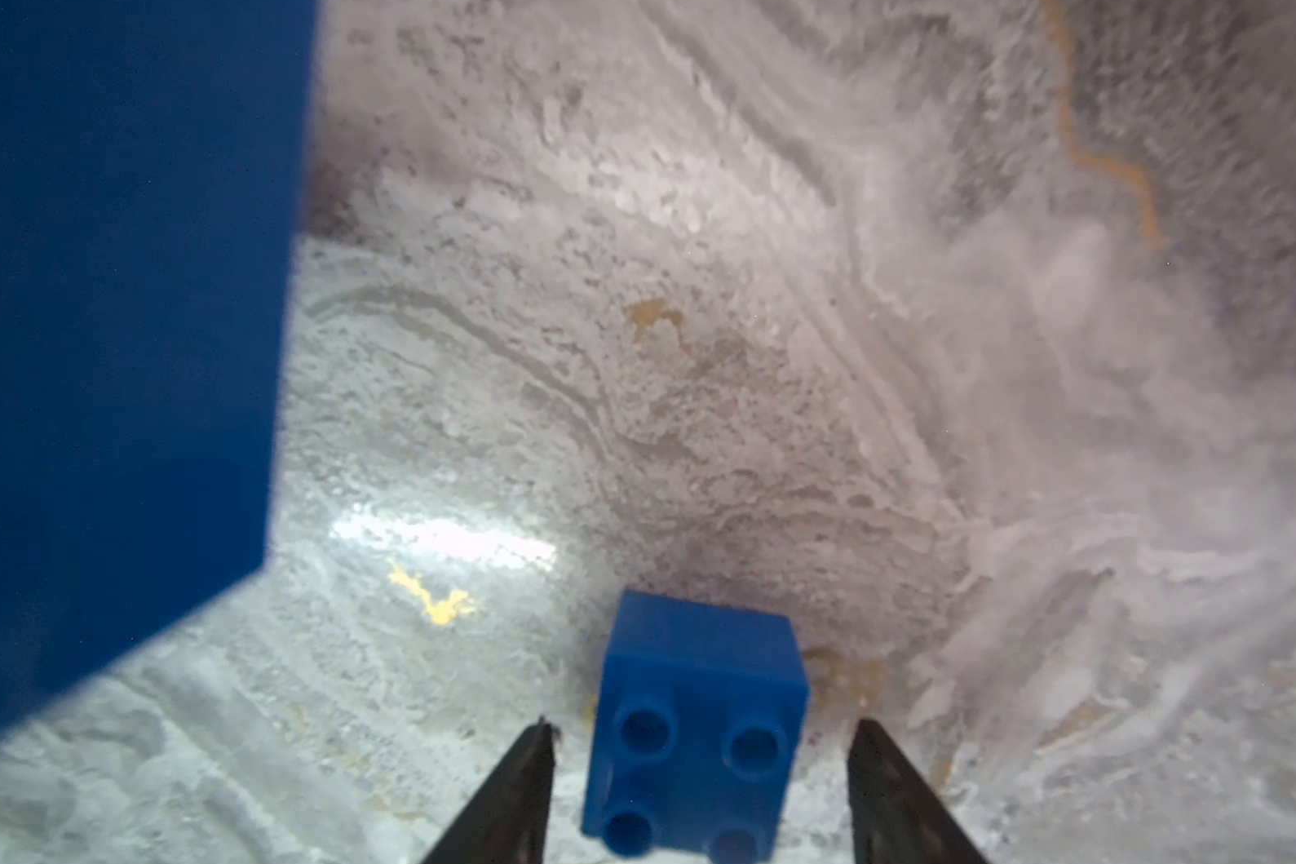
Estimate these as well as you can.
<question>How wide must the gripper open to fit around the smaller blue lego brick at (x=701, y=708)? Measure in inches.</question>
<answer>1.2 inches</answer>
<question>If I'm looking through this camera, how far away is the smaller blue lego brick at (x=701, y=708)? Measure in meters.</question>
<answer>0.082 meters</answer>
